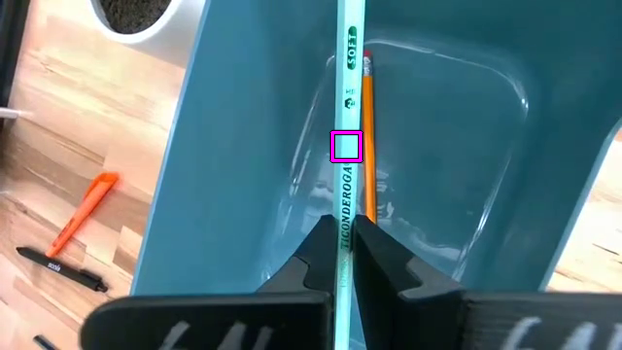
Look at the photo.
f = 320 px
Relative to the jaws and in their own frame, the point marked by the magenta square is zero centimetres to the left, three centimetres up and zero centimetres back.
